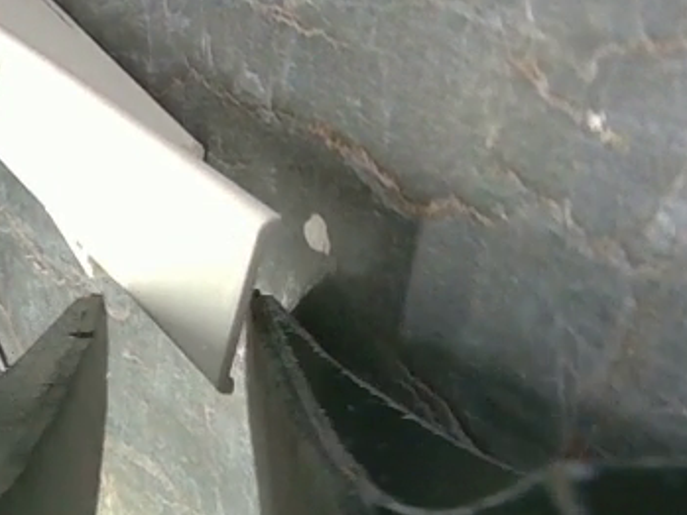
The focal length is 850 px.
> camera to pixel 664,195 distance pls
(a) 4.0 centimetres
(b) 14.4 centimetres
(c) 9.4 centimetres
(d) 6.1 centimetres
c
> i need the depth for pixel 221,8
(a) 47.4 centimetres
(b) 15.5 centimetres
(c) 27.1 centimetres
b
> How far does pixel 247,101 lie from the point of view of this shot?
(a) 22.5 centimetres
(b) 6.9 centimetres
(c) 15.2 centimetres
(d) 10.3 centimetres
c
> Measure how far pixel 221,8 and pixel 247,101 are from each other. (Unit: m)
0.019 metres
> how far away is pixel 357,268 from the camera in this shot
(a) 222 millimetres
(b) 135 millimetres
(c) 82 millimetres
b
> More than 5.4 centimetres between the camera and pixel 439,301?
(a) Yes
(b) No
a
